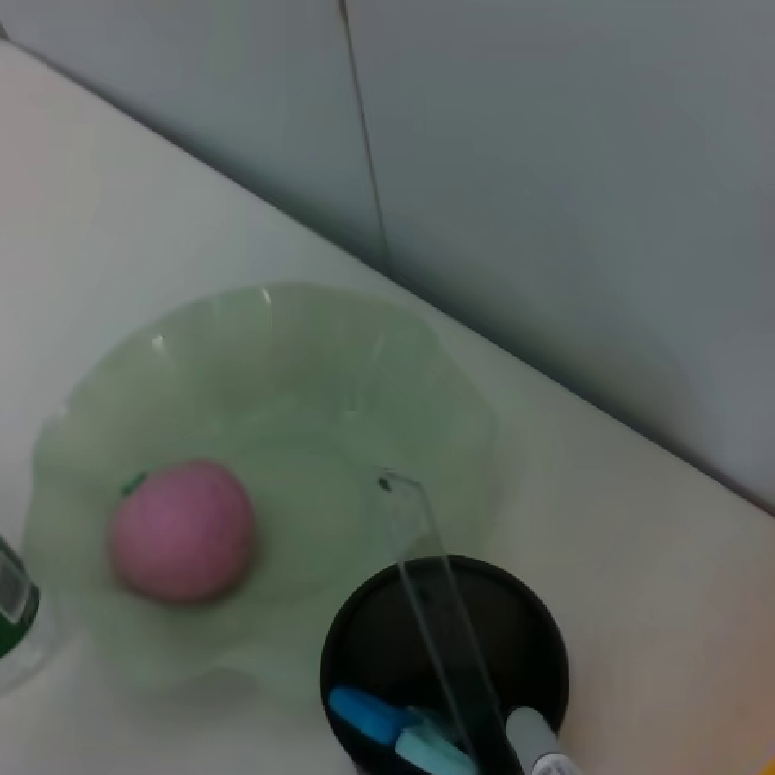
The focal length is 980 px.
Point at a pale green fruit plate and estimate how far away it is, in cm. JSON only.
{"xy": [301, 384], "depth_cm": 52.2}
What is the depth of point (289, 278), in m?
0.591
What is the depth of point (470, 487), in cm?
46.7
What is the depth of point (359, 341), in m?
0.503
